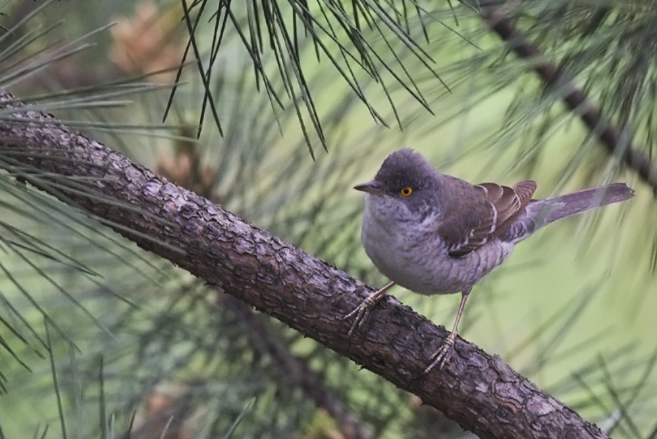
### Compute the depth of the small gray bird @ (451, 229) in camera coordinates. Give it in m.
0.565 metres

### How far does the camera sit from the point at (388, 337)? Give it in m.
0.473 metres

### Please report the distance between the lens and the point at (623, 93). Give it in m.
0.458 metres

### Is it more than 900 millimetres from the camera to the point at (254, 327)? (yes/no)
no

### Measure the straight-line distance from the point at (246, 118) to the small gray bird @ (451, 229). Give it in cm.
11.7 centimetres

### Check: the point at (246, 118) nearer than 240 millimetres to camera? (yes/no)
no

